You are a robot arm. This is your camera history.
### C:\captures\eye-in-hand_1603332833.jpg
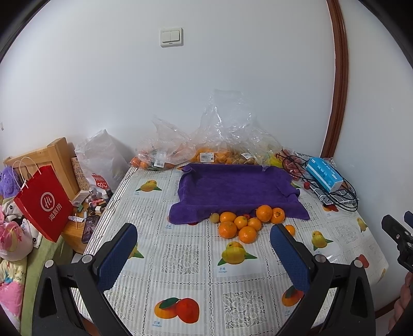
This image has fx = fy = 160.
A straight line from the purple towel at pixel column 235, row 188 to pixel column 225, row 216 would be 146 mm long.
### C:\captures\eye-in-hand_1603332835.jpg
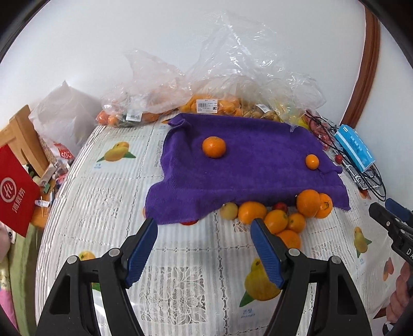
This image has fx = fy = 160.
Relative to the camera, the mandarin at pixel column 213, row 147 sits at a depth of 271 mm.
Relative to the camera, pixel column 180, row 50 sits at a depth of 341 mm.
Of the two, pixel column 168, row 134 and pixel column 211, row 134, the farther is pixel column 211, row 134.
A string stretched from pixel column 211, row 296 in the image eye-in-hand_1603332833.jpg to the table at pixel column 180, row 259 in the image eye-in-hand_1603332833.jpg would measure 103 mm.
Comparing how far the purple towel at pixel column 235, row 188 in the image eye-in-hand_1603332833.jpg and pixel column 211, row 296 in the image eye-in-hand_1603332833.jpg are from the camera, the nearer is pixel column 211, row 296 in the image eye-in-hand_1603332833.jpg.
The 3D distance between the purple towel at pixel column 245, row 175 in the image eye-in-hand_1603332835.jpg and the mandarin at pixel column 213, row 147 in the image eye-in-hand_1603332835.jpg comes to 74 mm.
